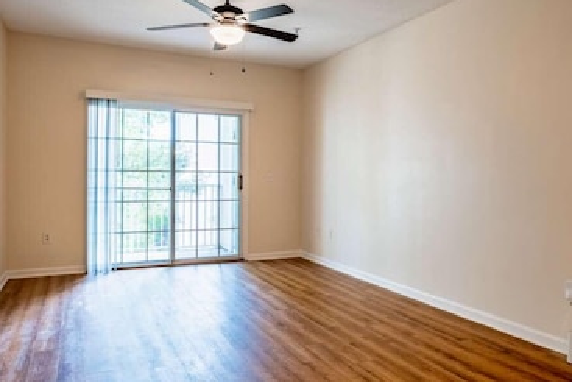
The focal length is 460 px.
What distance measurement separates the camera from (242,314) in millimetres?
4051

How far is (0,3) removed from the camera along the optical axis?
4421 mm

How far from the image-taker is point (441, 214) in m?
4.24

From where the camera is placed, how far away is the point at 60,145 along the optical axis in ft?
18.2

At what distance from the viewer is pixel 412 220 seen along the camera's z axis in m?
4.64

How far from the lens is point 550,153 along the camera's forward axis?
3.25 meters

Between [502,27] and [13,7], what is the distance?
452 centimetres

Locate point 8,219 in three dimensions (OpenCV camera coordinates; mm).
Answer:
(-3170, 317, 5340)

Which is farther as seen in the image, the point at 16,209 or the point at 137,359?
the point at 16,209

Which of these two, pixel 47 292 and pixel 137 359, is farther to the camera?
pixel 47 292

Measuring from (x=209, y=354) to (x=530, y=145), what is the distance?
9.15ft

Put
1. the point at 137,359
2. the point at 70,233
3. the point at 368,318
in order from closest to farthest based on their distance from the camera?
the point at 137,359
the point at 368,318
the point at 70,233

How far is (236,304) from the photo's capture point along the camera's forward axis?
4342mm

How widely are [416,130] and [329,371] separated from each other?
2.64 meters

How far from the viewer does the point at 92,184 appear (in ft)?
18.3

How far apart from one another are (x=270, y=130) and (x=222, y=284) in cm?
249

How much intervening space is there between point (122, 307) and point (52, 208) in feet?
6.63

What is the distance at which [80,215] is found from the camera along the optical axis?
18.6 feet

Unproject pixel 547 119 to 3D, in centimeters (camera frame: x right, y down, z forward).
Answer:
(191, -52, 327)

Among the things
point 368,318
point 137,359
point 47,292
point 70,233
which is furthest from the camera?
point 70,233

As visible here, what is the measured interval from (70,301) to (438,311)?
345 centimetres

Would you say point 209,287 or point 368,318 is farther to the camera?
point 209,287

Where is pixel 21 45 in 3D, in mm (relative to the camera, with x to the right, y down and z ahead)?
(-3052, -1677, 5324)
